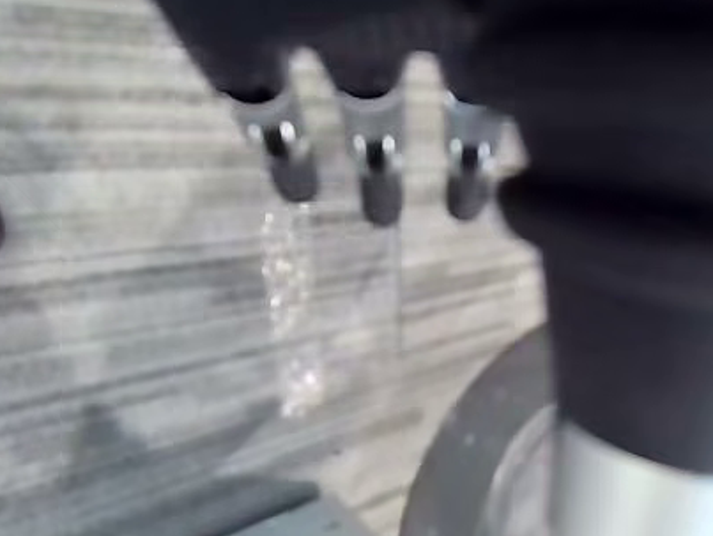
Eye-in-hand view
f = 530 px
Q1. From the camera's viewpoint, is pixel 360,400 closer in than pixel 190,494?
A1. nope

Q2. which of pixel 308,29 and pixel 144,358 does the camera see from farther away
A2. pixel 144,358

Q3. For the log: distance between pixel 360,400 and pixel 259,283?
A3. 21.7cm

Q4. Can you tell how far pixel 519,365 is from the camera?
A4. 45.8cm

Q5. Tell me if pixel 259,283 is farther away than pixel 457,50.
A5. yep

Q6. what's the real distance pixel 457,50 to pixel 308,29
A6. 2.8cm

